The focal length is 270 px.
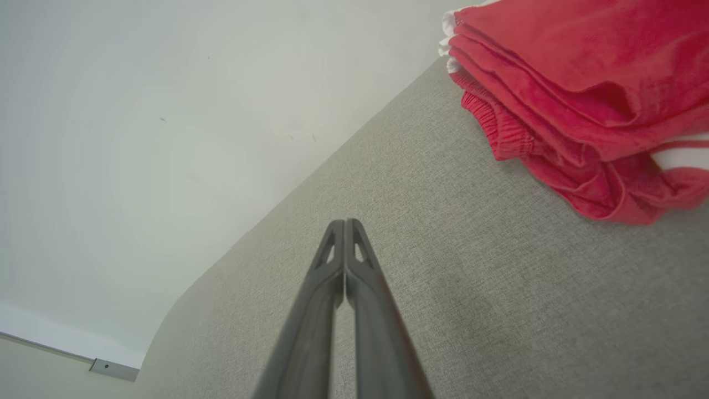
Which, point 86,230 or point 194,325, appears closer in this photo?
point 194,325

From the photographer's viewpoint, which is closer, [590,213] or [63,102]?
[590,213]

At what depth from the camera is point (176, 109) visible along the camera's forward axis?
54.3 centimetres

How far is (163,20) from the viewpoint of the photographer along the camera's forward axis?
0.454 metres

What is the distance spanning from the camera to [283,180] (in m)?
0.654

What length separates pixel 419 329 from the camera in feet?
0.562

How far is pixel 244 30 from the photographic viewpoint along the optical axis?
0.474m

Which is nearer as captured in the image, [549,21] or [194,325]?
[549,21]

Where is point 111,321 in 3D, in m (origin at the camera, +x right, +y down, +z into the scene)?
(-0.843, 0.350, 0.916)

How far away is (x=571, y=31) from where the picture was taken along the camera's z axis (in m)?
0.137

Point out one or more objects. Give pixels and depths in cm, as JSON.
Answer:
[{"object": "garment", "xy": [582, 100], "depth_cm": 12.0}]

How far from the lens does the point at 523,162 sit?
0.170 m

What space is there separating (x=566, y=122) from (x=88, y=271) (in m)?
1.117

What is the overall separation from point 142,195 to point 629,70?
2.726ft

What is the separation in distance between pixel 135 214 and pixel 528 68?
2.763ft

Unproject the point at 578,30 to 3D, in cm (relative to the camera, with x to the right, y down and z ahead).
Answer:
(11.8, -10.0, 13.6)

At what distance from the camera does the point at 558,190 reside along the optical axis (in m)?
0.152

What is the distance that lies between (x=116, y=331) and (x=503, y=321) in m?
1.285
